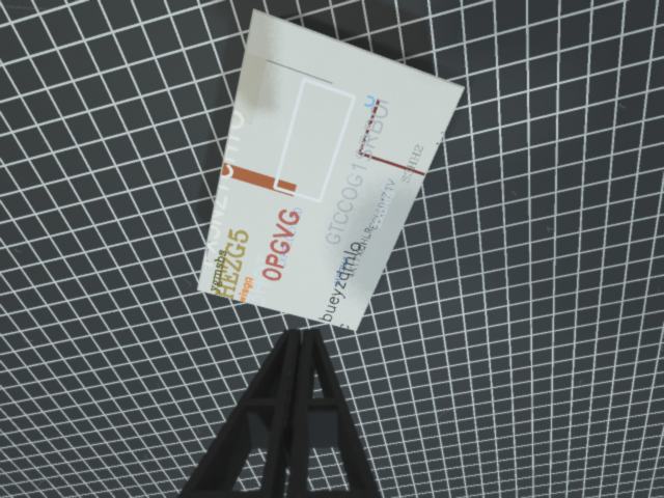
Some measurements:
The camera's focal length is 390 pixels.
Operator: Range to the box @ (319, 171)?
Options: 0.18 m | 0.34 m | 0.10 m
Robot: 0.18 m
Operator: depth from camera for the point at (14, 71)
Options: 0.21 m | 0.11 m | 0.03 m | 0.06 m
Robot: 0.21 m
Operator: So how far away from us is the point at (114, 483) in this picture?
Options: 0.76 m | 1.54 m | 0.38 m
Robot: 0.38 m
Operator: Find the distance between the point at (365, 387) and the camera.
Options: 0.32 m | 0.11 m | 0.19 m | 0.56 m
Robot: 0.32 m
